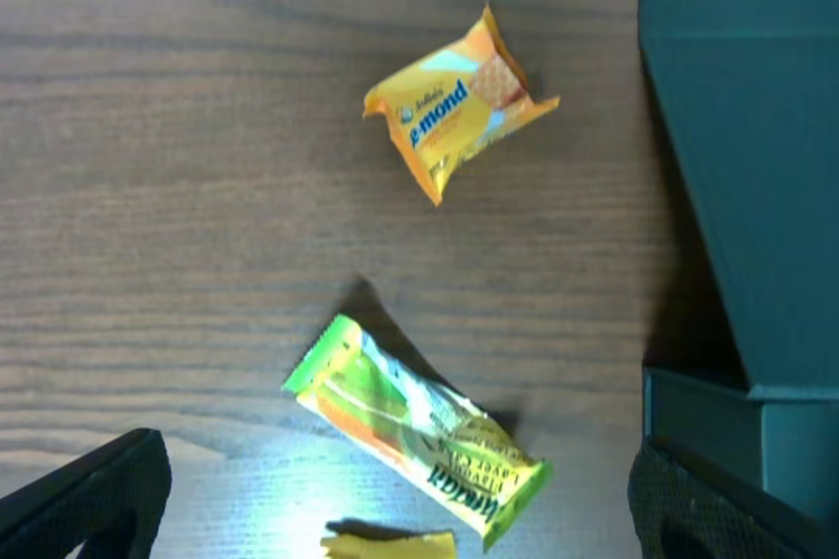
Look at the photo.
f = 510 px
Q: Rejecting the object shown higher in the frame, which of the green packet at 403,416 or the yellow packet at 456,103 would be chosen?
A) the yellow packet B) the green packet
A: B
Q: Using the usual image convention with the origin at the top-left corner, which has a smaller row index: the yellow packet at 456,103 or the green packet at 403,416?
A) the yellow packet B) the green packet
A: A
